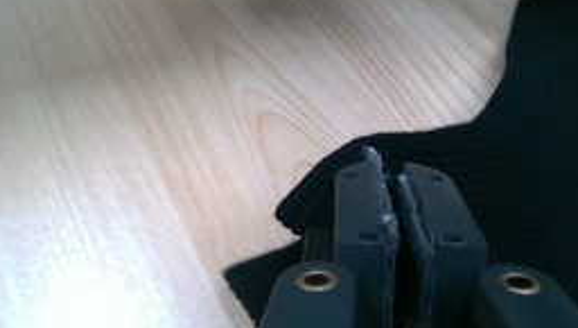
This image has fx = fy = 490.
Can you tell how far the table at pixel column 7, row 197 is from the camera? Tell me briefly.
The table at pixel column 7, row 197 sits about 18.6 centimeters away.
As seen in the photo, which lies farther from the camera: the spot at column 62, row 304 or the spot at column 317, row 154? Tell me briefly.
Farther: the spot at column 317, row 154
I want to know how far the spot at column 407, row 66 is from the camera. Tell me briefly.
About 21.3 centimeters from the camera.
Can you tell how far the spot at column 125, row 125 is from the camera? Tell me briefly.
The depth is 20.4 centimeters.
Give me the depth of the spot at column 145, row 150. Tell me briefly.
Approximately 19.5 centimeters.
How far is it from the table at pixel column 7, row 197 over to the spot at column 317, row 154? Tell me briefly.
I get 11.1 centimeters.
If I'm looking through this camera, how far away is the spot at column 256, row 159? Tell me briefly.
About 18.9 centimeters from the camera.
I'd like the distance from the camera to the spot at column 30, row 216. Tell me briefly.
It's roughly 18.1 centimeters from the lens.
